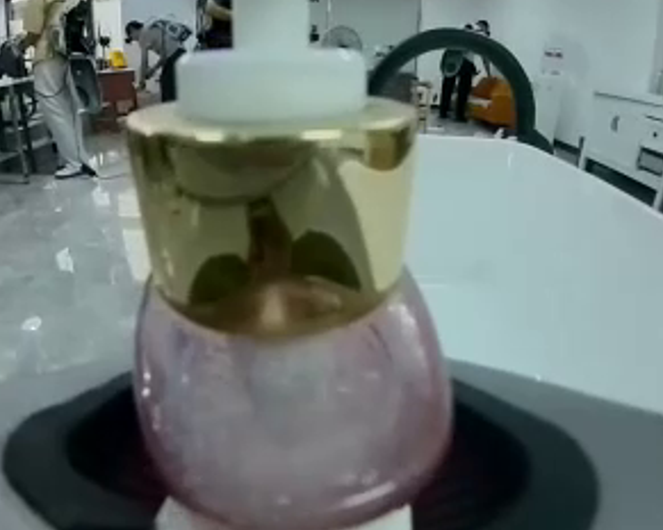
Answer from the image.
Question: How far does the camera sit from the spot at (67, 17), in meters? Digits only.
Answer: 1.567

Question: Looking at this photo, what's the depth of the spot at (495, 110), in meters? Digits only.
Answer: 4.208

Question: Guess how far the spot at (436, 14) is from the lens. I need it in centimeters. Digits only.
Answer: 472.4

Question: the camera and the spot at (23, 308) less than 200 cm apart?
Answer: Yes.

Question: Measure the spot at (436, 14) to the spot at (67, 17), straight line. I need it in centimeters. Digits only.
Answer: 546.9

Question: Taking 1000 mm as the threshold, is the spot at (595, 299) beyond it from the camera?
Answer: No.

